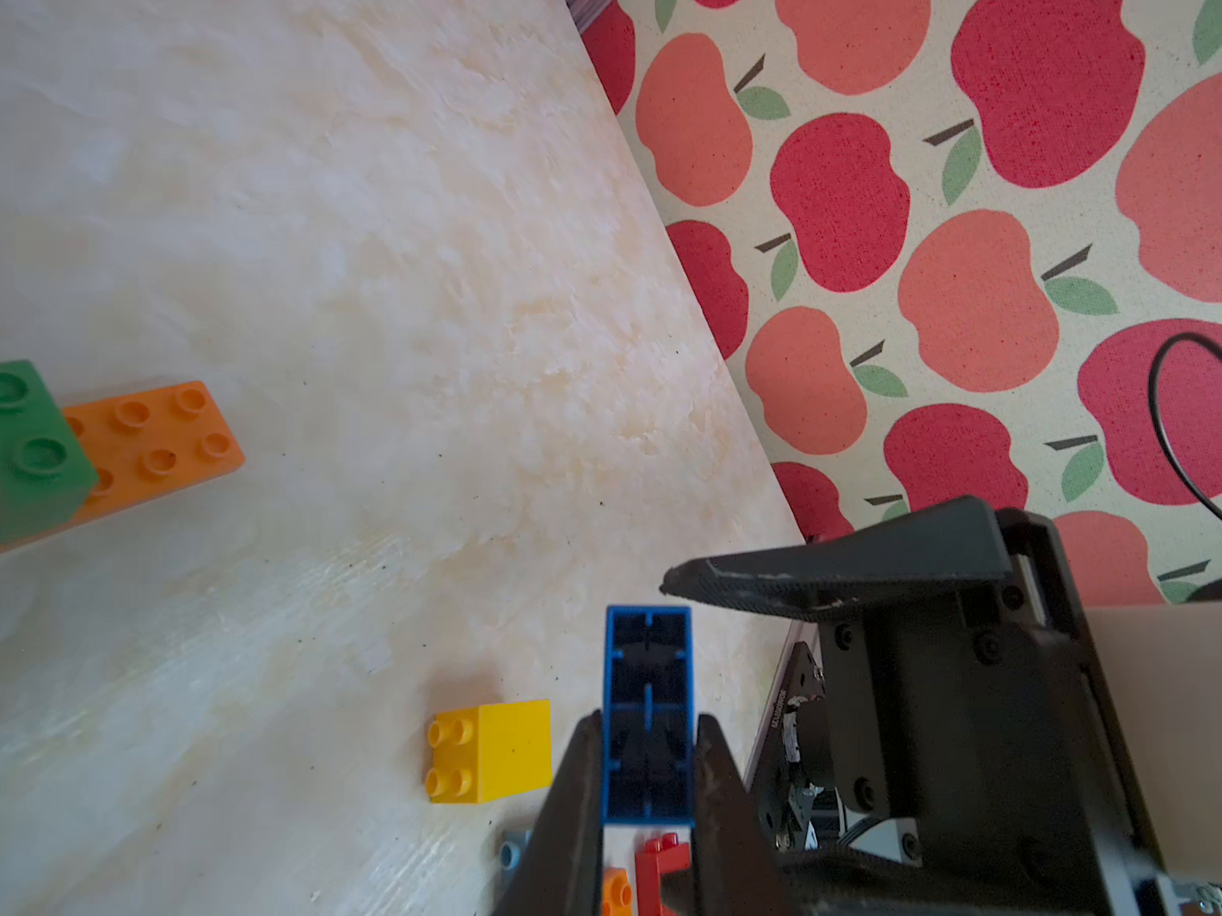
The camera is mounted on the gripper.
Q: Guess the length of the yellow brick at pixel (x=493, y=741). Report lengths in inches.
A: 1.9 inches
